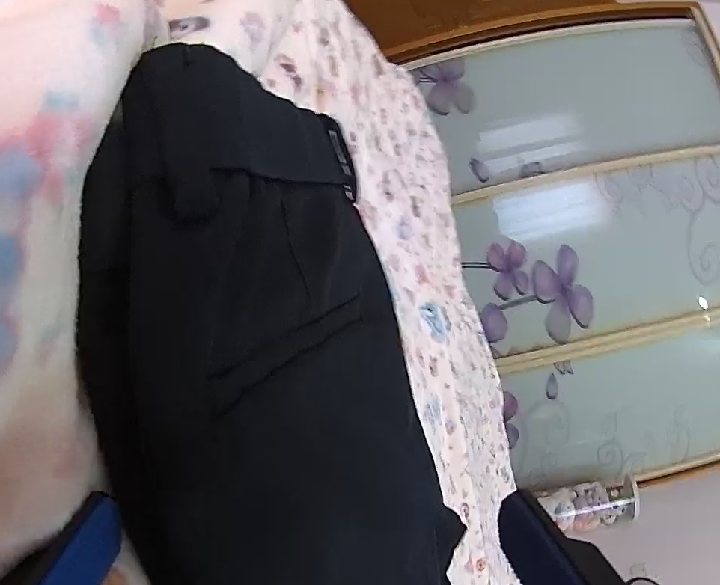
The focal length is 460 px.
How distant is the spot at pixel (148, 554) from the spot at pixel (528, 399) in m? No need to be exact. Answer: About 2.4 metres.
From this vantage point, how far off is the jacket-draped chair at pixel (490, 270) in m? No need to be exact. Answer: Not in the image.
